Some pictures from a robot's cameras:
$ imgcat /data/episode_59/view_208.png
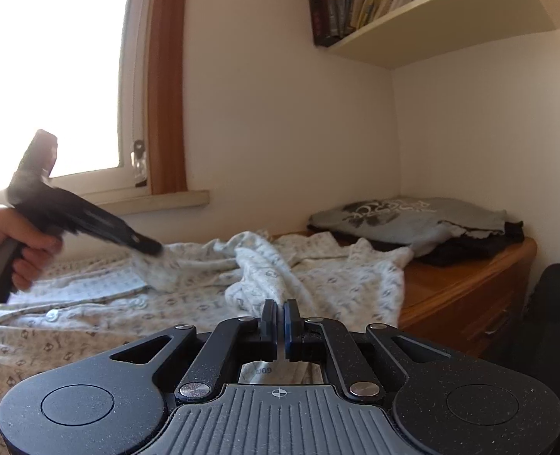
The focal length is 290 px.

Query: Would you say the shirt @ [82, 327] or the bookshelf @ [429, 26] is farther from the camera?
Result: Probably the bookshelf.
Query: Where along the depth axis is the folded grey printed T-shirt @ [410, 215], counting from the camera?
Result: About 17.8 inches.
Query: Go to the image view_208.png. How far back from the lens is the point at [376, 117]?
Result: It's roughly 27.7 inches from the lens.
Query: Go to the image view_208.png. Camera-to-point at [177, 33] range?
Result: That's 18.6 inches.
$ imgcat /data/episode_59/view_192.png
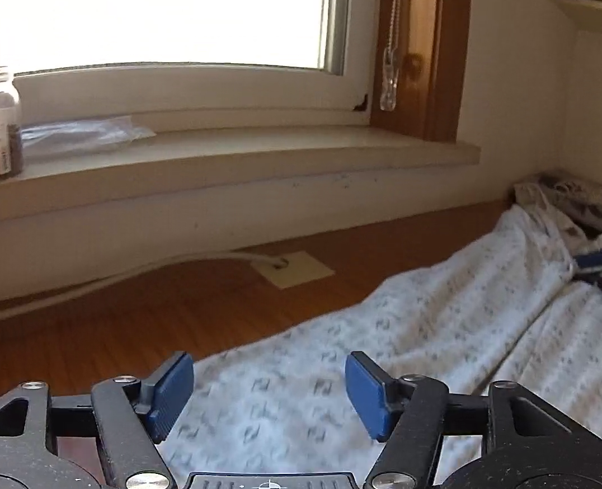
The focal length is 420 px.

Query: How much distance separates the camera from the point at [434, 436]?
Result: Roughly 2.8 inches from the viewpoint.
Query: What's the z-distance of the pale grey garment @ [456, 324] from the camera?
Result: Its depth is about 12.9 inches.
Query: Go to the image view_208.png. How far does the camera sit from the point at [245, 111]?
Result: It's about 22.2 inches away.
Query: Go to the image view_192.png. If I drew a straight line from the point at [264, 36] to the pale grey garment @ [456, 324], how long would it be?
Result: I'd say 16.2 inches.
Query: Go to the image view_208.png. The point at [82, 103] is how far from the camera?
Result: Its depth is about 19.5 inches.
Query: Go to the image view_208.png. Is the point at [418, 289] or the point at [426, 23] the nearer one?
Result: Pretty sure it's the point at [418, 289].
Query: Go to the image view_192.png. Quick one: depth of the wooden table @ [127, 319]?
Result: I'd estimate 11.8 inches.
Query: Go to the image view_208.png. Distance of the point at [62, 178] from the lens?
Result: It's 19.7 inches away.
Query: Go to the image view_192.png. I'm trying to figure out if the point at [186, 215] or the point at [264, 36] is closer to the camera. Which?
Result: The point at [186, 215] is the nearer one.
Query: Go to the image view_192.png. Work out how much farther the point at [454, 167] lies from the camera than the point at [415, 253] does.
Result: Something like 5.7 inches.
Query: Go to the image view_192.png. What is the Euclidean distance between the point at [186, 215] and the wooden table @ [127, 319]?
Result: They're about 4.7 inches apart.
